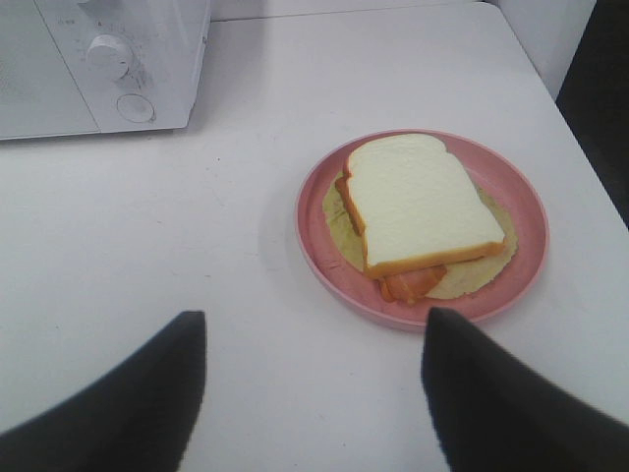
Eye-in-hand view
Q: Would the button near (134, 107) be cut away before the middle if you cropped the photo bit by bit from its right side?
A: no
Q: For someone being photographed and looking back at this camera, is the pink plate near (489, 171) on their right or left?
A: left
Q: In a horizontally flipped print of this photo, which half, left or right, should you tell a friend to check for the part of the pink plate near (489, 171)?
A: left
